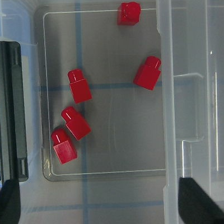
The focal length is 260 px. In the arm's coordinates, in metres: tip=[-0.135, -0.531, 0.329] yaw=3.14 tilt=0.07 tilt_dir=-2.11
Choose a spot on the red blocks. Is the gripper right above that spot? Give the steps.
Red blocks: at (75, 122)
Going straight down, the gripper lands at: (79, 113)
Error right in the picture: about -0.008 m
Error up in the picture: about -0.014 m
Picture right, in the arm's axes = (cos(yaw), sin(yaw)) = (cos(3.14), sin(3.14)) = (-1.000, 0.002)
Picture up, in the arm's axes = (-sin(yaw), cos(yaw)) = (-0.002, -1.000)
Move = error right * picture right + error up * picture up = -0.008 * (-1.000, 0.002) + (-0.014) * (-0.002, -1.000) = (0.008, 0.014) m
New position = tip + move = (-0.135, -0.531) + (0.008, 0.014) = (-0.127, -0.517) m
Distance to move = sqrt(0.008^2 + 0.014^2) = 0.016 m
Lined up (within 0.02 m)? 0.016 < 0.02, so yes
